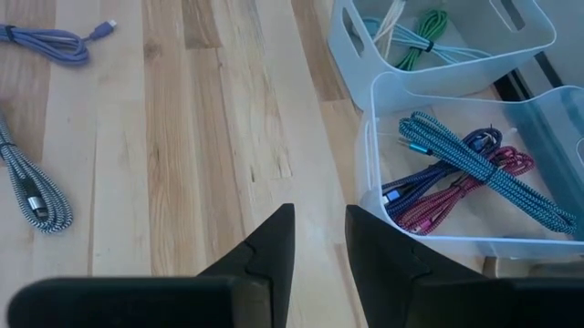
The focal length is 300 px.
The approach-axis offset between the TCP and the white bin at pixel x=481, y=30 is 29 cm.
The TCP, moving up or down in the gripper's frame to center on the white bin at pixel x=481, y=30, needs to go 8 cm up.
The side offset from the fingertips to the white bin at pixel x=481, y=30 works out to 21 cm to the right.
